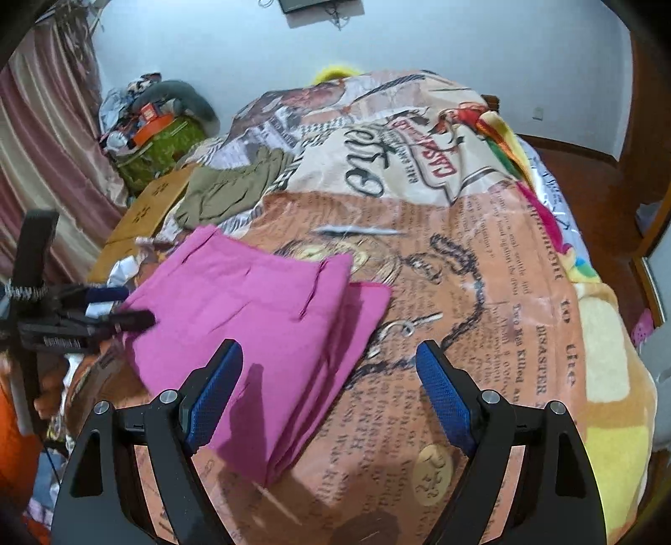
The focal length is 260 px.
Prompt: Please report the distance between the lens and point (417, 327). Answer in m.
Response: ~0.186 meters

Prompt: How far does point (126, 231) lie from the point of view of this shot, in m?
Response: ~0.666 meters

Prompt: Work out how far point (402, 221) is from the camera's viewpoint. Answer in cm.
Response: ~32.3 centimeters

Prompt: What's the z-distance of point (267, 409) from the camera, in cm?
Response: ~12.2 centimeters

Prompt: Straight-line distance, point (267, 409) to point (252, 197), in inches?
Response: ~14.8 inches

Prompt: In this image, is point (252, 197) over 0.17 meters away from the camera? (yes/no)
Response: Yes

